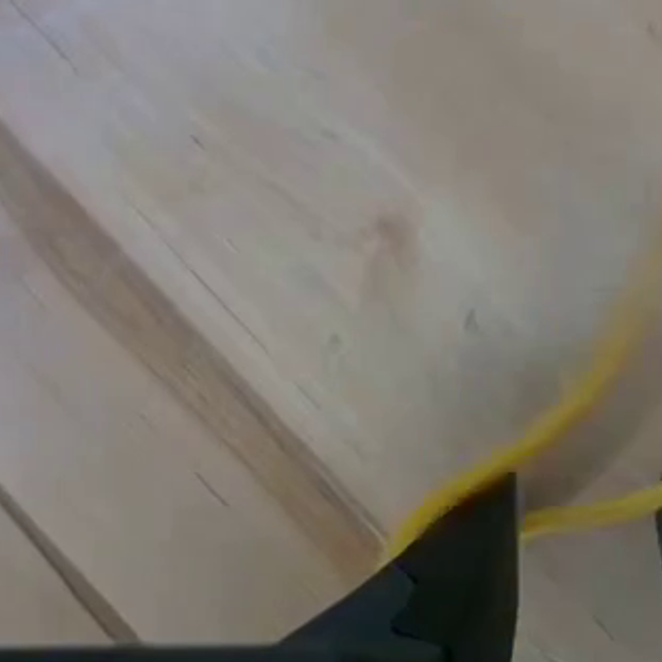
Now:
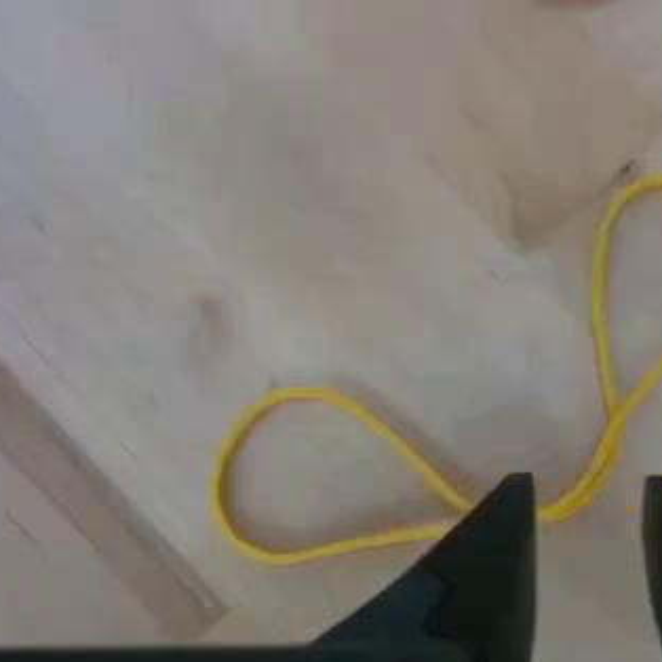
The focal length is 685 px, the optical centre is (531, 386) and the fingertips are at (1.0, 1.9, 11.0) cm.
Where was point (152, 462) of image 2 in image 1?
[341, 411]
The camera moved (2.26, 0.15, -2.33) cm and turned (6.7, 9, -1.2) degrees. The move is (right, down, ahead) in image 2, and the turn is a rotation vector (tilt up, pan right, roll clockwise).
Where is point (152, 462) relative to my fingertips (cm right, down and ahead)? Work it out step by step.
In image 1: (341, 411)
Lens distortion: small
Corrected for the turn = (341, 411) rotated by (-6.7, -9, 1.2) degrees = (214, 491)
Disparity in x = 214 - 152 = 62 px
Pixels from centre = 214 - 531 = -317 px
Depth = (focal length * move right - pixels from centre * move ahead) / disparity = (685 * 2.26 - (-317) * (-2.33)) / 62 = (1548.1 - 738.61) / 62 = 809.49 / 62 = 13.1 cm
Right of the camera = (x - centre x) * depth / focal length = (152 - 531) * 13.1 / 685 = -7.2 cm
Down from the camera = (y - centre y) * depth / focal length = (462 - 386) * 13.1 / 685 = 1.5 cm
From the fingertips = (right, down, depth) - fingertips = (-7.2, 1.5, 13.1) - (1.0, 1.9, 11.0) = (-8.2, -0.4, 2.1) cm
Would the fingertips close on that exact spot? no
